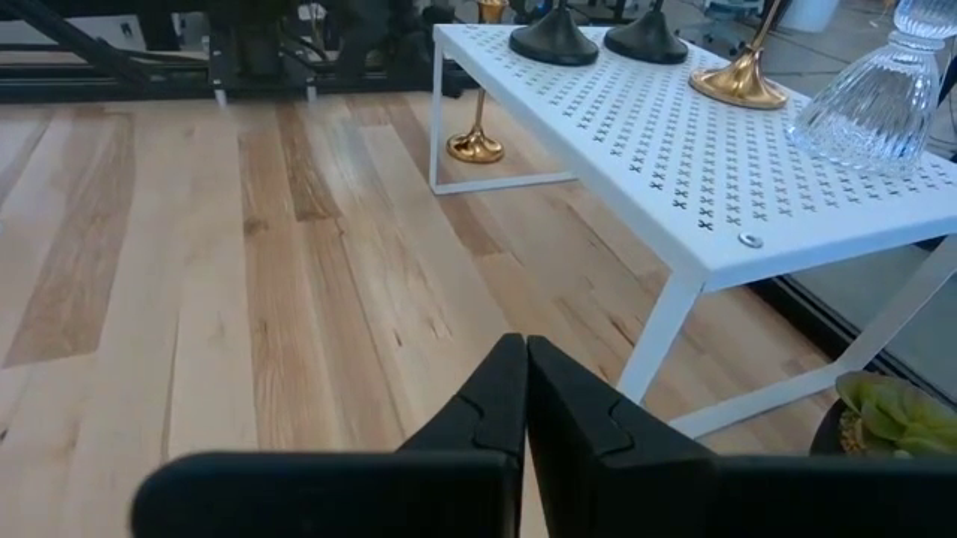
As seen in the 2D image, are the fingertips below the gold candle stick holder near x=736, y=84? yes
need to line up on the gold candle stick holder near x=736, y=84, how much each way 16.0 centimeters right and 5.9 centimeters up
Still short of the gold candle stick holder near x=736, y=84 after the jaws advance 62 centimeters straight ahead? no
